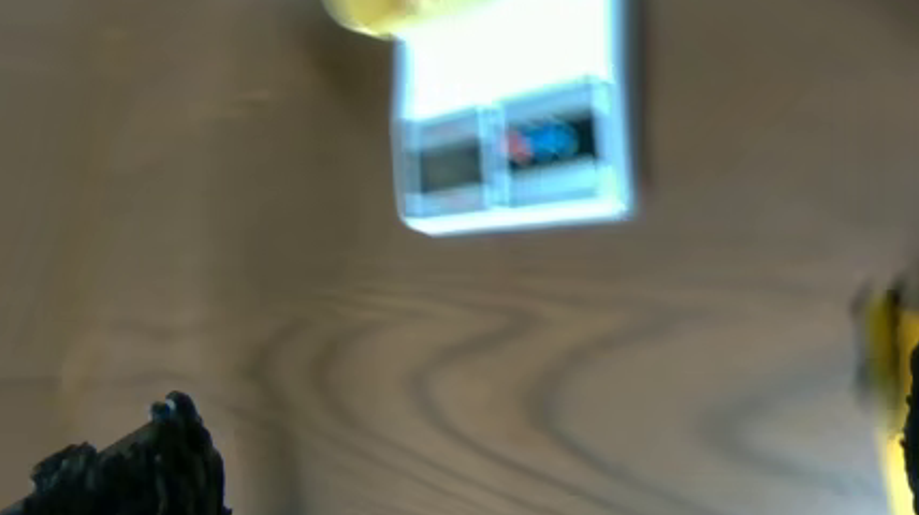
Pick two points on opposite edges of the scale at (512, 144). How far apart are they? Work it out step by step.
Actual span ≈ 9.3 cm
Edges: (423, 23), (627, 18)
Apparent span = √((627 - 423)² + (23 - 18)²) = 204 px
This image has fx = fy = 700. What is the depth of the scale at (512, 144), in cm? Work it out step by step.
Depth = focal length · actual span / apparent span = 700 · 9.3 / 204 = 31.9 cm
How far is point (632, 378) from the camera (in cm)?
30.4
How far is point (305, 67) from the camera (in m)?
0.55
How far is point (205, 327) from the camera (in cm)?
62.0
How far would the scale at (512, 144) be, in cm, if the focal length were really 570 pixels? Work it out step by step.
Depth = focal length · actual span / apparent span = 570 · 9.3 / 204 = 26.0 cm
